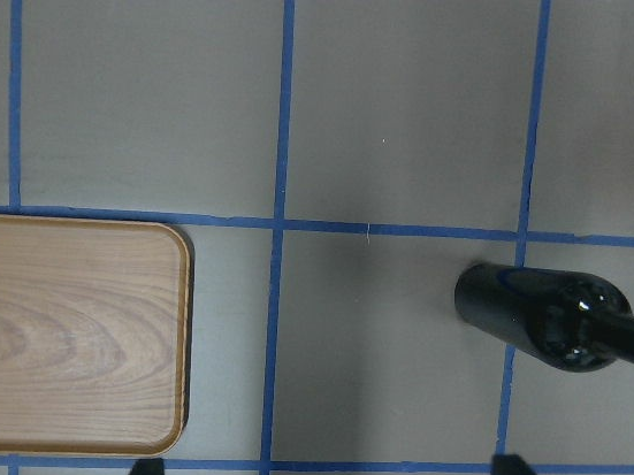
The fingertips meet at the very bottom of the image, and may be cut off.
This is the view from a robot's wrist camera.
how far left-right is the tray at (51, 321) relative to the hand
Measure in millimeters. Left 231 millimeters
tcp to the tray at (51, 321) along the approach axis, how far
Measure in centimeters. Roughly 34.1 centimeters
